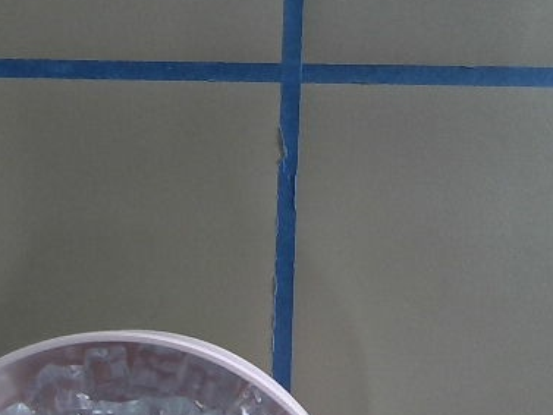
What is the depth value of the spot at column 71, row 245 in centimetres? 36.3 cm
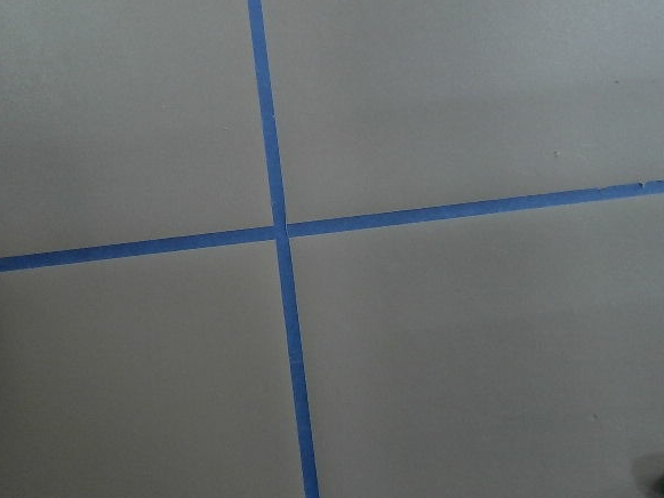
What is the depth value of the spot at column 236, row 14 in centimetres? 38.5 cm
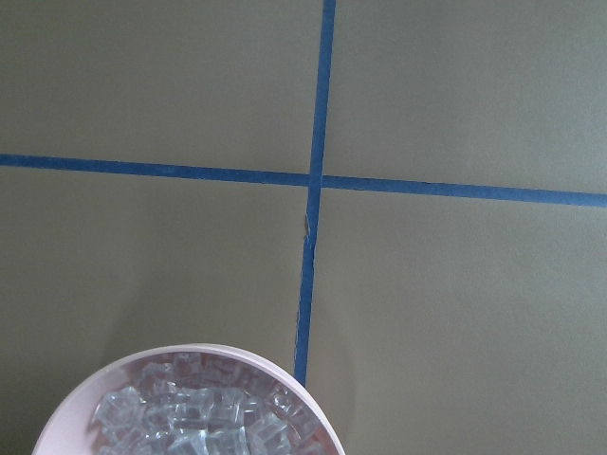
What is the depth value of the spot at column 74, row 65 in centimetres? 37.0 cm
